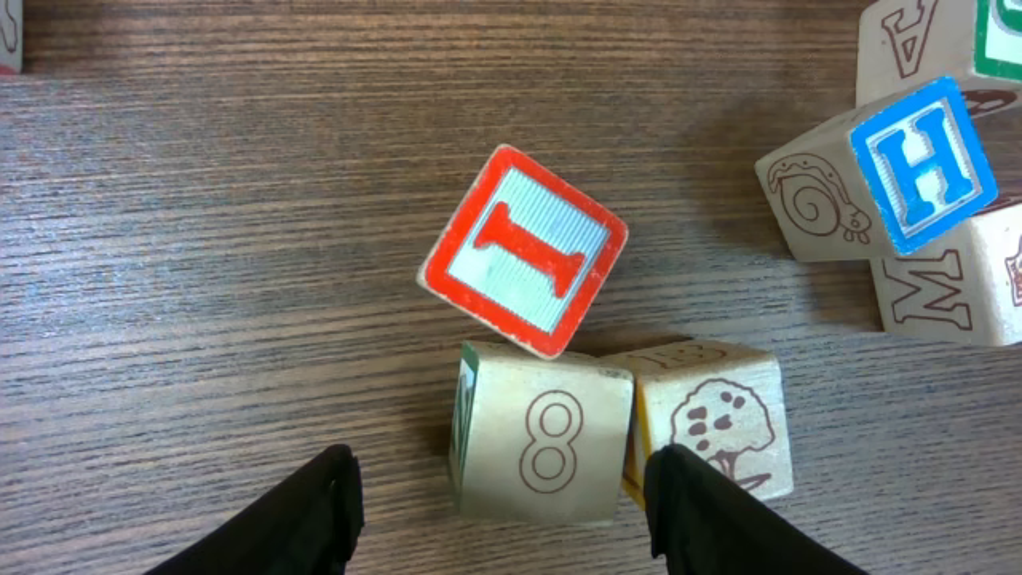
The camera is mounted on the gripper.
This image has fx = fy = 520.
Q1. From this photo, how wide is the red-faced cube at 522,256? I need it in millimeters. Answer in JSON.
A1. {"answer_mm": 30}

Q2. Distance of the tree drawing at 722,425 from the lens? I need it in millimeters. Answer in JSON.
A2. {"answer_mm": 102}

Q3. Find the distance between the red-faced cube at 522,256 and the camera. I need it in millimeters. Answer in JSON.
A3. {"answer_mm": 94}

